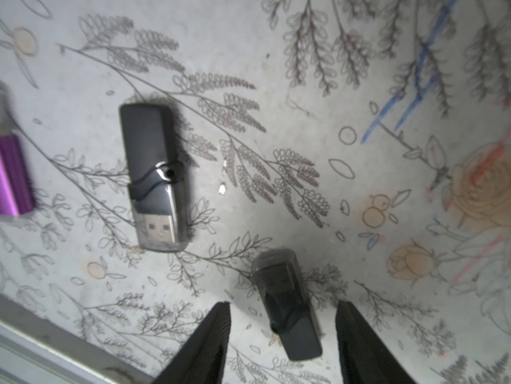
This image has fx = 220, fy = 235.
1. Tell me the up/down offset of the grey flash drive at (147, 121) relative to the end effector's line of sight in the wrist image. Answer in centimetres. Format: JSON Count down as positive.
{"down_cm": -7.4}
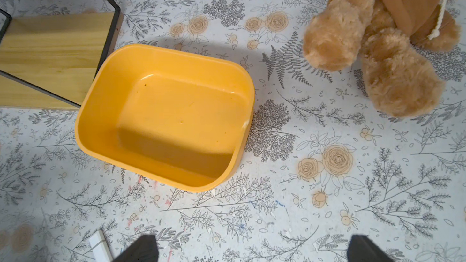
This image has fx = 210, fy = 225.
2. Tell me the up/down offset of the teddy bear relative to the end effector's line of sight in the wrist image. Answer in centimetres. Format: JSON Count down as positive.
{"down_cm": -8.2}
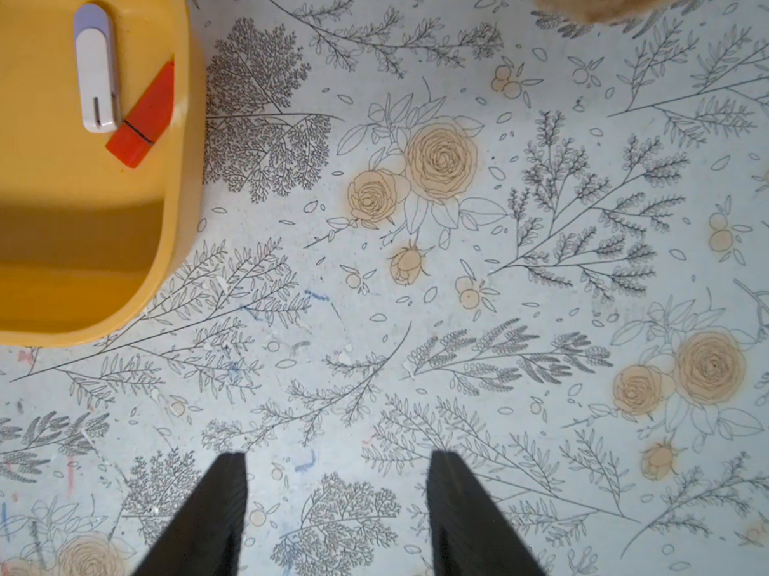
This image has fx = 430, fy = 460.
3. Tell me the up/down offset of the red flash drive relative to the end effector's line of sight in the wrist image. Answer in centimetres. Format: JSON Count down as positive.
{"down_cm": -3.9}
